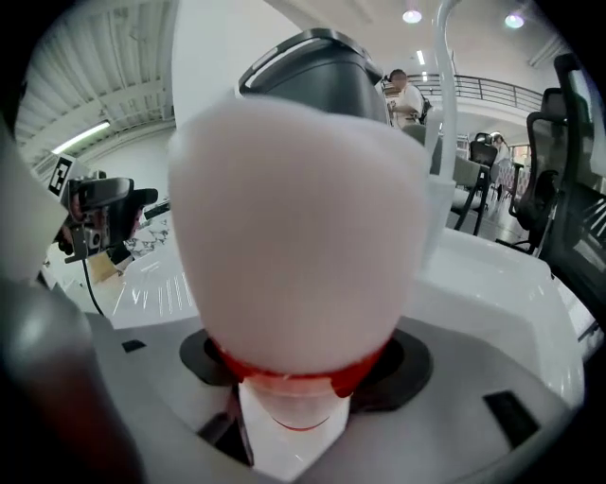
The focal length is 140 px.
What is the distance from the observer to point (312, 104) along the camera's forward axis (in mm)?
341

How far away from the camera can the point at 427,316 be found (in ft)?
0.453

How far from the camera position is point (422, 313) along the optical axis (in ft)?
0.467
